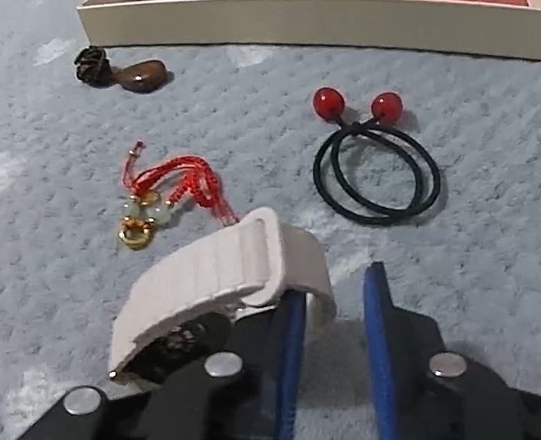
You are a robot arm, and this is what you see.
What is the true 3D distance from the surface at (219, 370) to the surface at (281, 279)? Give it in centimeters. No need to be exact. 3 centimetres
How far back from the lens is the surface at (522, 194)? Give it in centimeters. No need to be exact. 18 centimetres
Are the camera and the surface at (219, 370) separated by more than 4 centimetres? Yes
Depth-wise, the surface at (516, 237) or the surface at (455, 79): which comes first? The surface at (516, 237)
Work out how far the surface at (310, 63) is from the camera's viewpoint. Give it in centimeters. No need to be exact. 26 centimetres
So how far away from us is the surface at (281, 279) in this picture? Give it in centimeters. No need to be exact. 11 centimetres
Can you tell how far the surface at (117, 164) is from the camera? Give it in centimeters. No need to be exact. 23 centimetres
